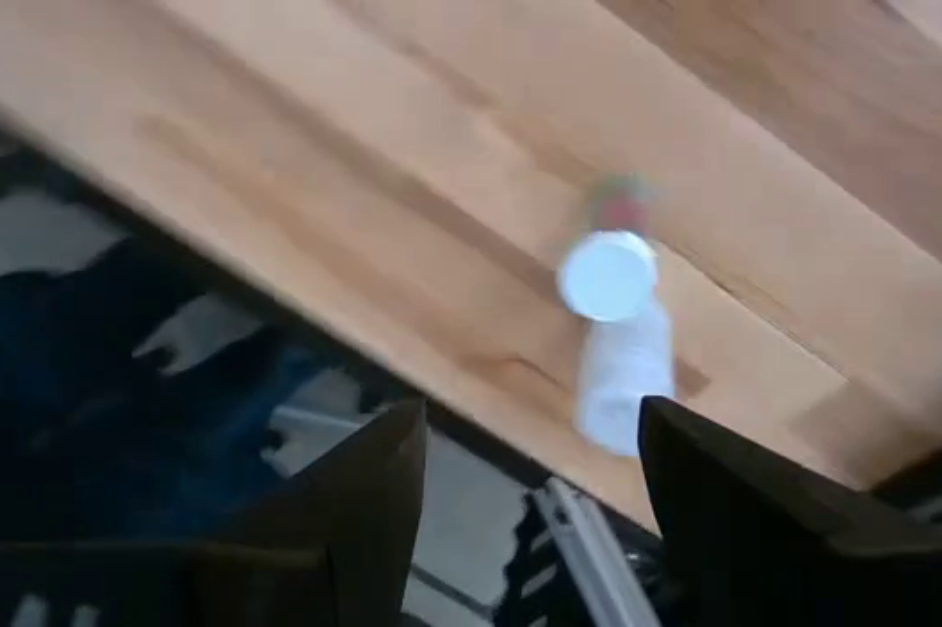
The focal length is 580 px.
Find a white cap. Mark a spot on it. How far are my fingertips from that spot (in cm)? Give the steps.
Where the fingertips would meet: at (541, 418), depth: about 10.9 cm
White cap: at (606, 276), depth: about 17.2 cm
Forward = object depth - fingertip depth = 17.2 - 10.9 = 6.3 cm
Right of the fingertips: about 2.5 cm
Down from the fingertips: about -3.1 cm
Total distance = sqrt(forward^2 + right^2 + down^2) = sqrt(6.3^2 + 2.5^2 + (-3.1)^2) = 7.5 cm
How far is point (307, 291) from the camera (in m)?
0.28
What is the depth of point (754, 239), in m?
0.22
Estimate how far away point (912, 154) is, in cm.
18.9
